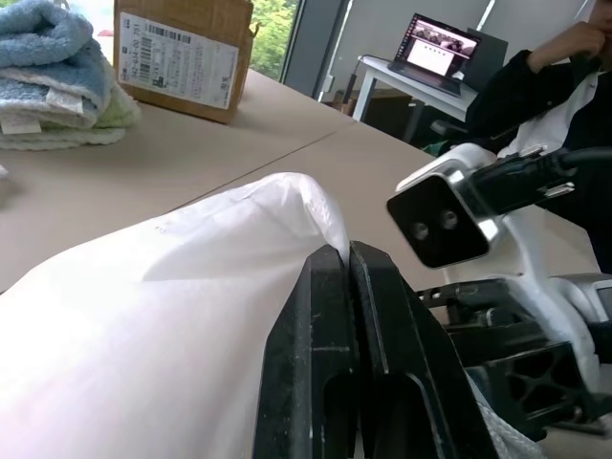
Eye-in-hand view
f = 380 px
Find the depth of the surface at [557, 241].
about 19.0 inches

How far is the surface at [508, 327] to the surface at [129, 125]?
about 14.0 inches

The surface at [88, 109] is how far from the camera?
about 11.3 inches

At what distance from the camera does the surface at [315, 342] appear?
about 2.4 inches

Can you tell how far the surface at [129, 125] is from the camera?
about 14.0 inches

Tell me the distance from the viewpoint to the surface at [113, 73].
about 13.1 inches

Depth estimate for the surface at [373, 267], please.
about 3.1 inches

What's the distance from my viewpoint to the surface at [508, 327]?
about 4.9 inches

